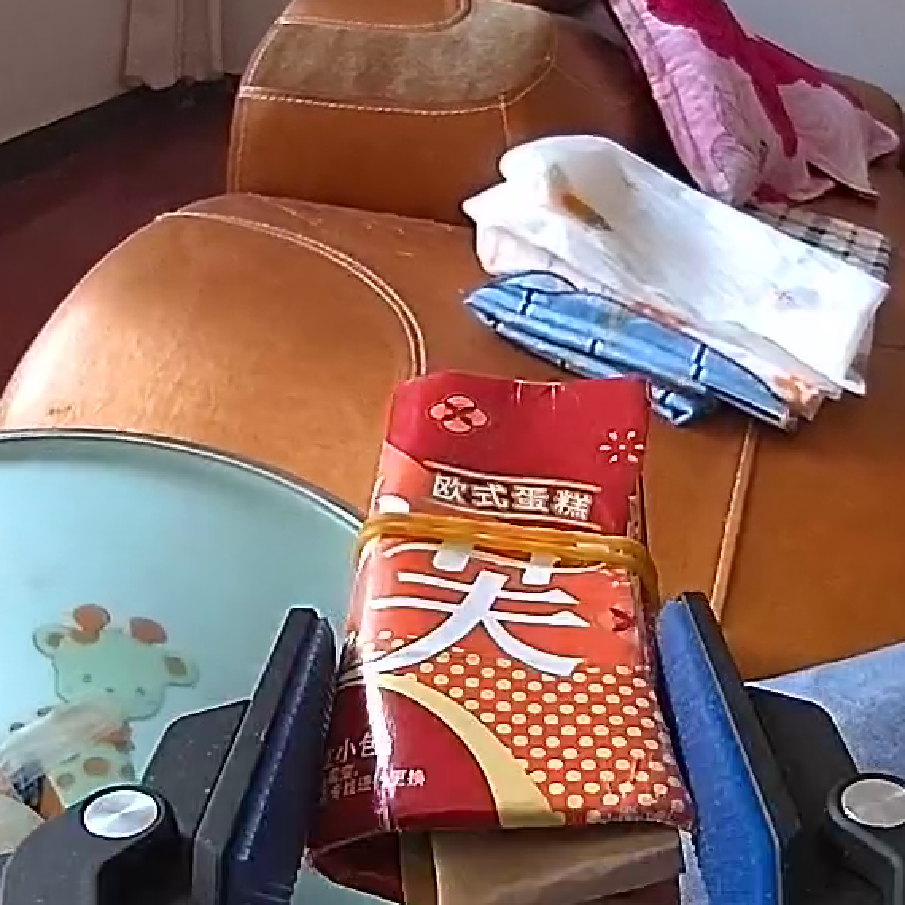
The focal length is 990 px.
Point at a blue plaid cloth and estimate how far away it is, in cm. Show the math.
Location: (581, 331)
Edges: (484, 284), (784, 428)
Apparent size = √((784 - 484)² + (428 - 284)²) = 333 px
Physical size ≈ 28.0 cm
Depth = focal length · physical size / apparent size = 990 · 28.0 / 333 = 83.2 cm
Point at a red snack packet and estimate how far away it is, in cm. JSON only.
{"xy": [493, 675], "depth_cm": 11.2}
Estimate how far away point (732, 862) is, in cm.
7.8
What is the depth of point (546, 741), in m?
0.103
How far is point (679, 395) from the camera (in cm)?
77.2
